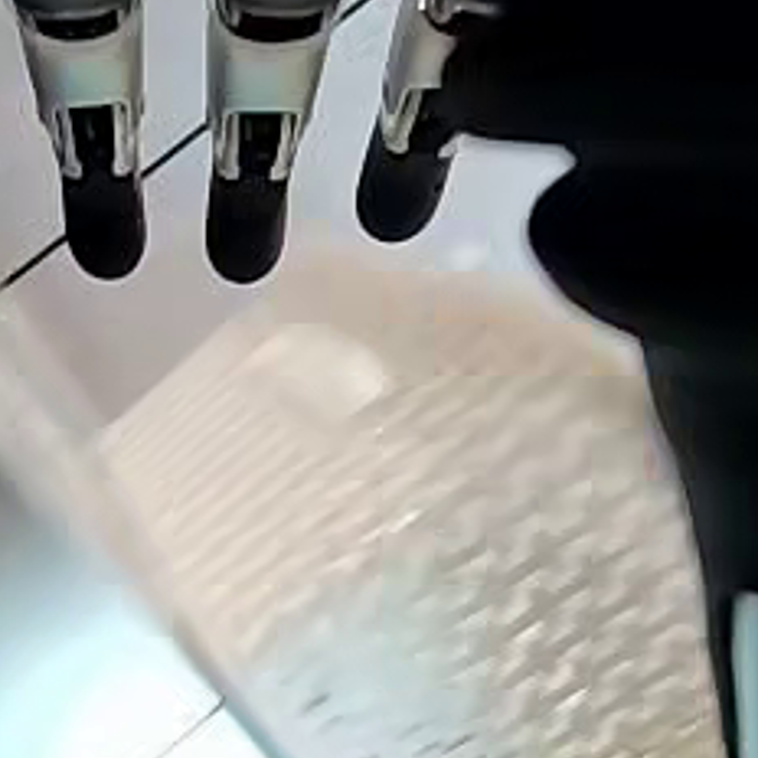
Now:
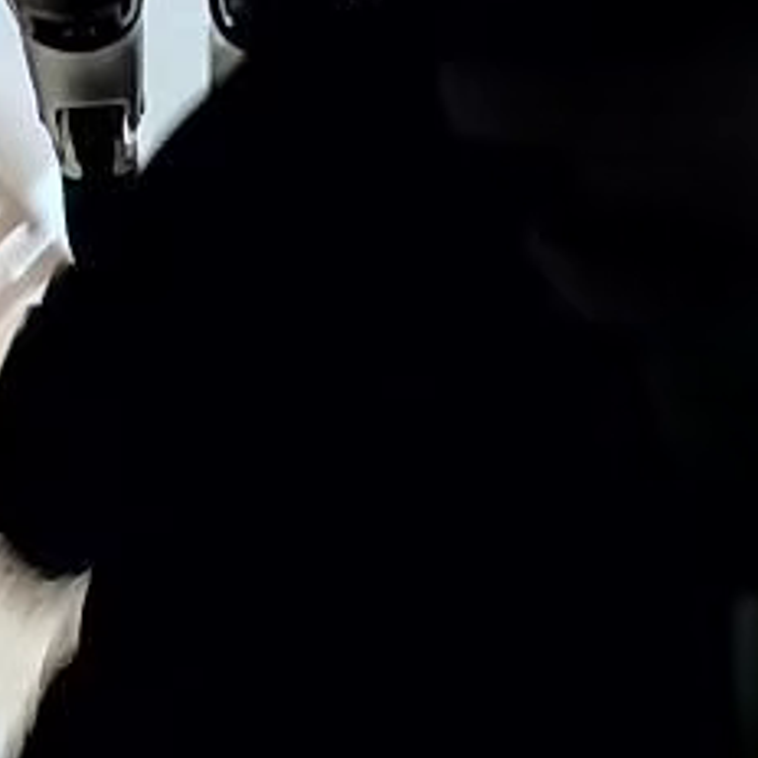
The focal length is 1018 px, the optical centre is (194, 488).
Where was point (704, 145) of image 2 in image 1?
on the gripper
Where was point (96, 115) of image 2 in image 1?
on the gripper
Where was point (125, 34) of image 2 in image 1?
on the gripper
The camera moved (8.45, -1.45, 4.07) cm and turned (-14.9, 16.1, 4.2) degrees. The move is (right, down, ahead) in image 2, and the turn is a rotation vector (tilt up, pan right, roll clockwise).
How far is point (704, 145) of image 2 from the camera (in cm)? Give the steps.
Same point in image 1: it moves with the camera, so can't triangulate
Depth by eye ≈ 5.3 cm
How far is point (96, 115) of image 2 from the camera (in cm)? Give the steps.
Same point in image 1: it moves with the camera, so can't triangulate
Depth by eye ≈ 15.4 cm
